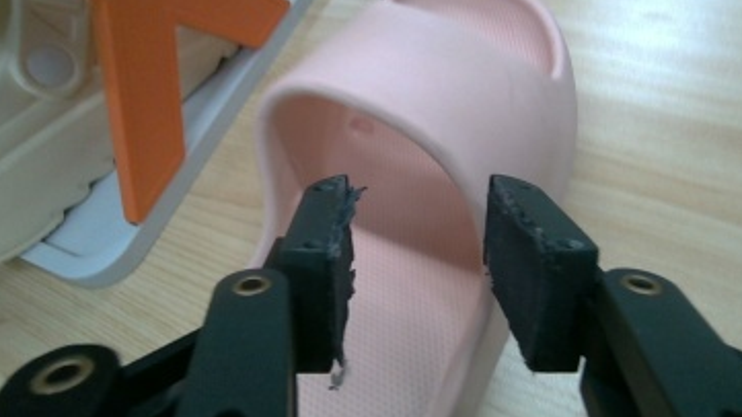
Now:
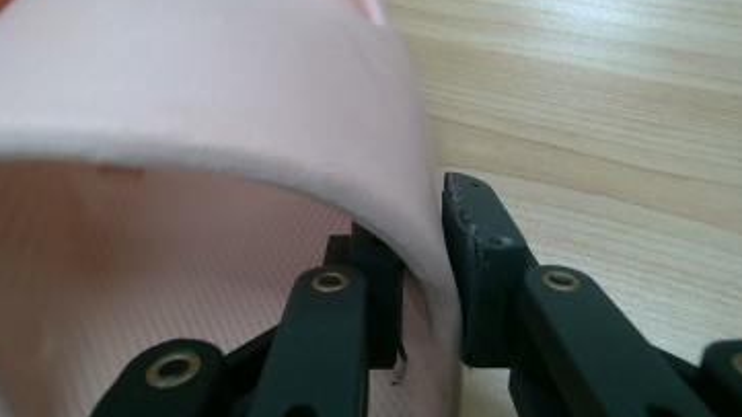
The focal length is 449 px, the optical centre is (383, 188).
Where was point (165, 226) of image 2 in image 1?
hidden
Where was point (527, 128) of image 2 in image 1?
[596, 147]
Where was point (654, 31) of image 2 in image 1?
[698, 83]
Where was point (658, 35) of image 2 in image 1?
[701, 86]
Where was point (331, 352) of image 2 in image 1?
on the gripper
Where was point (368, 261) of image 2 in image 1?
on the gripper
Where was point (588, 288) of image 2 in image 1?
on the gripper
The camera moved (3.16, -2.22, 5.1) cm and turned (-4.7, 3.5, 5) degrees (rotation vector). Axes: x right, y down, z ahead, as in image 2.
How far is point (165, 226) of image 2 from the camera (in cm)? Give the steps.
In image 1: hidden, so can't triangulate
Estimated depth ≈ 14.7 cm
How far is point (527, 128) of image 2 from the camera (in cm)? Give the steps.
In image 1: (596, 147)
Lens distortion: small
With the camera's turn undone = (596, 147) rotated by (4.7, -3.5, -5) degrees = (560, 94)
Disparity in y = 94 − 128 = -34 px
Pixels from centre = 94 − 188 = -94 px
Depth = (focal length × move down − pixels from centre × move ahead) / disparity = (449 × (-2.22) − (-94) × 5.1) / (-34) = (-996.78 − (-479.4)) / (-34) = -517.38 / (-34) = 15.2 cm
